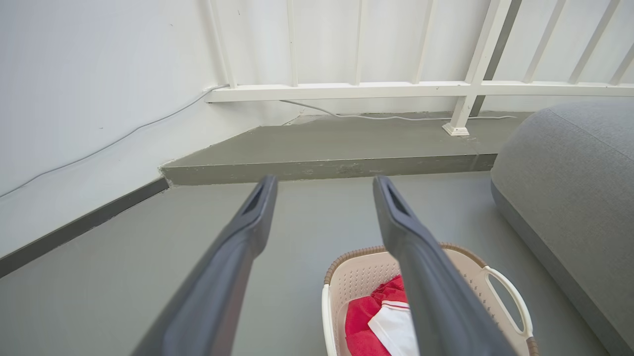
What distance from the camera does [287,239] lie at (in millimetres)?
616

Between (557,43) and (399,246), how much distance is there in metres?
1.11

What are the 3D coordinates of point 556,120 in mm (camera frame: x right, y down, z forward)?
(489, -101, 469)

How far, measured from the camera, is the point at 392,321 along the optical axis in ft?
1.33

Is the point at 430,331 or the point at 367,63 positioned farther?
the point at 367,63

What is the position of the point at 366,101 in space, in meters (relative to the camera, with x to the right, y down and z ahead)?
(0.206, -0.281, 0.991)

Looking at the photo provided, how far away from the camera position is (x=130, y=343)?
1.420 feet

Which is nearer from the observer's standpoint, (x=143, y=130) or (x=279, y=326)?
(x=279, y=326)

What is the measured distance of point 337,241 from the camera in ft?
2.00

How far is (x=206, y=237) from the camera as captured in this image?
2.037 feet

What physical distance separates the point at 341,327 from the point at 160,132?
26.50 inches

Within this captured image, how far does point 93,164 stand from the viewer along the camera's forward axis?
59.0cm

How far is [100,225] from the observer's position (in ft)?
2.14

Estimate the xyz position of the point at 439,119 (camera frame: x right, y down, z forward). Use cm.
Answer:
(49.4, -20.2, 96.5)

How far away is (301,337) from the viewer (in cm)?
44.7

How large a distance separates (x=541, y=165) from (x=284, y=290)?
594 millimetres

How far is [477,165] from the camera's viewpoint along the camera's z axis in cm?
80.0

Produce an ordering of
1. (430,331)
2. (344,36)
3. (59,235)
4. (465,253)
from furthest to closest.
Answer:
(344,36), (59,235), (465,253), (430,331)

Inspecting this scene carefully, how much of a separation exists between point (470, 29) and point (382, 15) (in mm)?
339

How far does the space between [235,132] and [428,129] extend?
28.13 inches

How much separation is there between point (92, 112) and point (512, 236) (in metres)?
1.07

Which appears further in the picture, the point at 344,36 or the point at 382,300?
the point at 344,36

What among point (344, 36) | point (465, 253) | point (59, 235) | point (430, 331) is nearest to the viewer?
point (430, 331)
